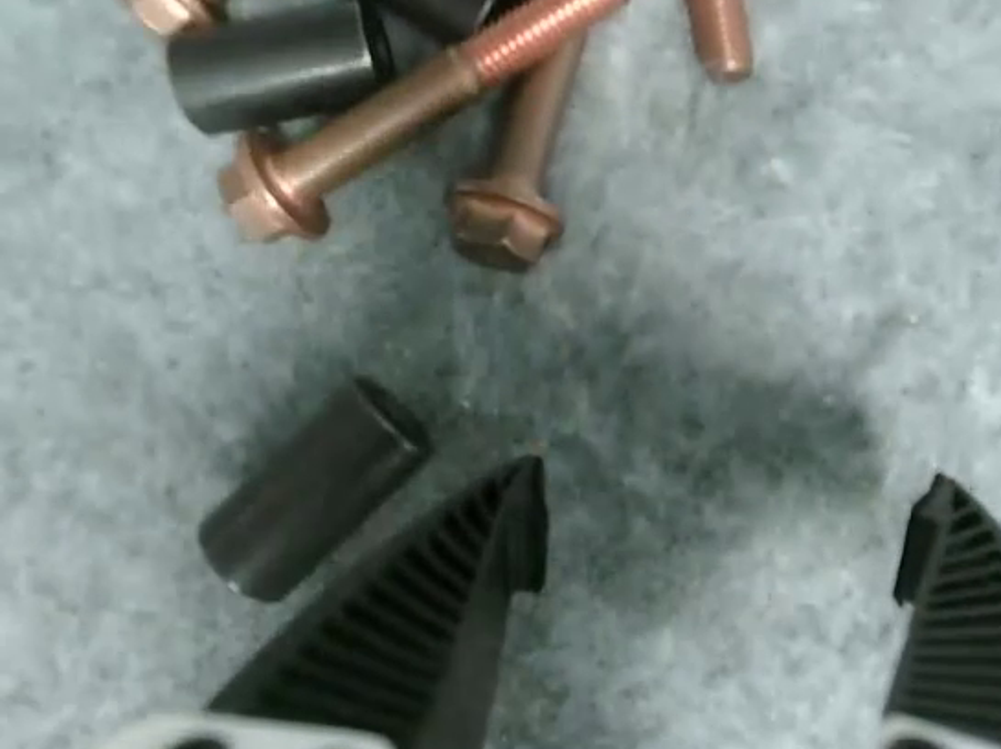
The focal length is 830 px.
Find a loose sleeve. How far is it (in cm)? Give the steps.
Location: (302, 491)
Edge pixels: (275, 453), (354, 533)
Size in pixels = sqrt((354 - 275)^2 + (533 - 453)^2) = 112 px
Real size ≈ 1.7 cm
Depth = focal length * real size / size in pixels = 830 * 1.7 / 112 = 12.6 cm
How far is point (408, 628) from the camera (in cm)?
9.0
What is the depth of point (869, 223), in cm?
13.8
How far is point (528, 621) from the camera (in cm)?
13.1
